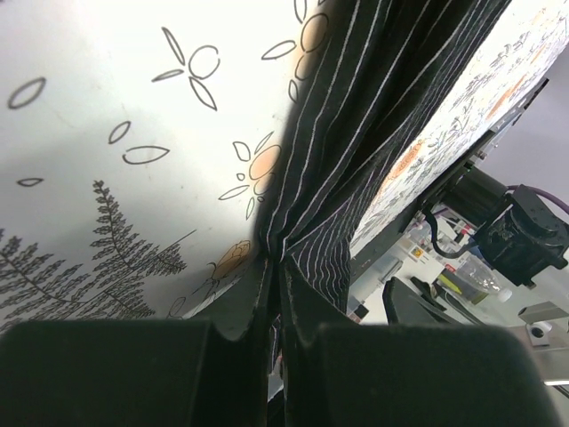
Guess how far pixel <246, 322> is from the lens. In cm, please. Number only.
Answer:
7.5
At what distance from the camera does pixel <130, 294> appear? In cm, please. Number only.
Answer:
9.6
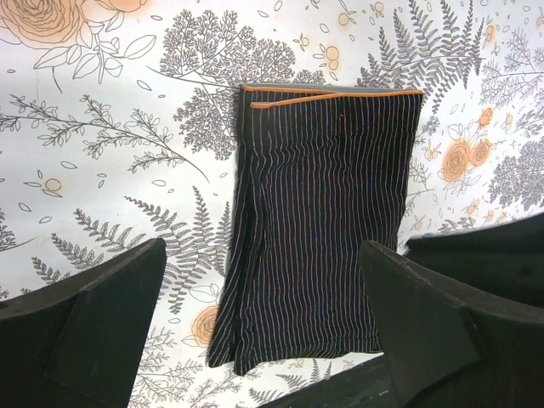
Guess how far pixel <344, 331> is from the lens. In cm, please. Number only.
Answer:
32.9
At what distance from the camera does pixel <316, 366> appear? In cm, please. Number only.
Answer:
35.2
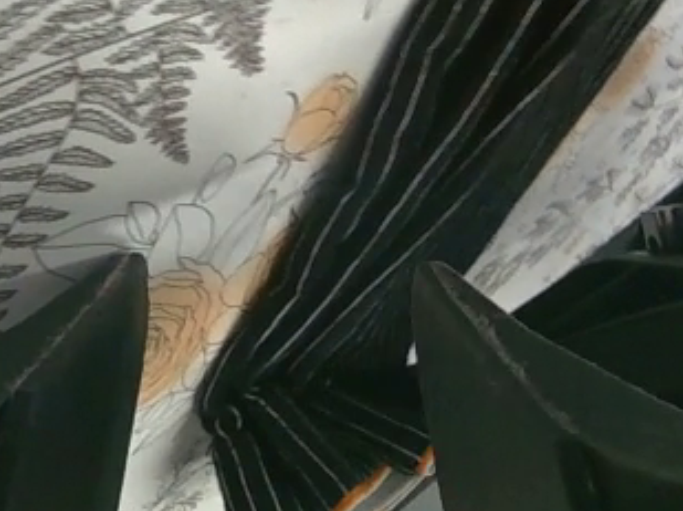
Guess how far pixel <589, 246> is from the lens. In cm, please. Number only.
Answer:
38.4
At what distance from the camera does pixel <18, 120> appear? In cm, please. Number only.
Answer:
11.2
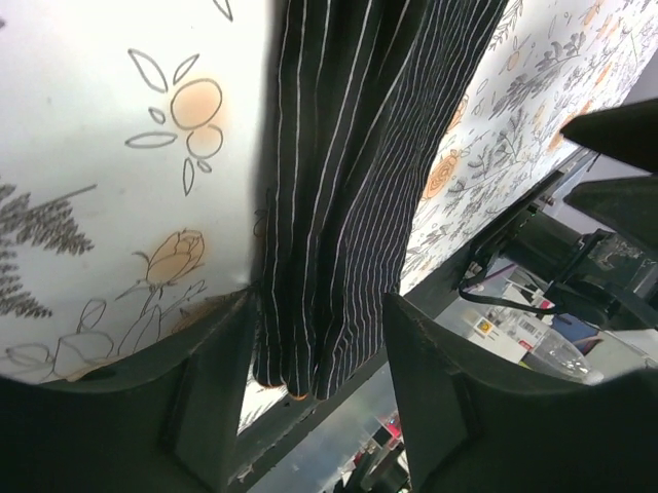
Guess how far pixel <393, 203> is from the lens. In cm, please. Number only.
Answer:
15.4
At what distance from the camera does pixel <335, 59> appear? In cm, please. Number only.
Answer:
9.9
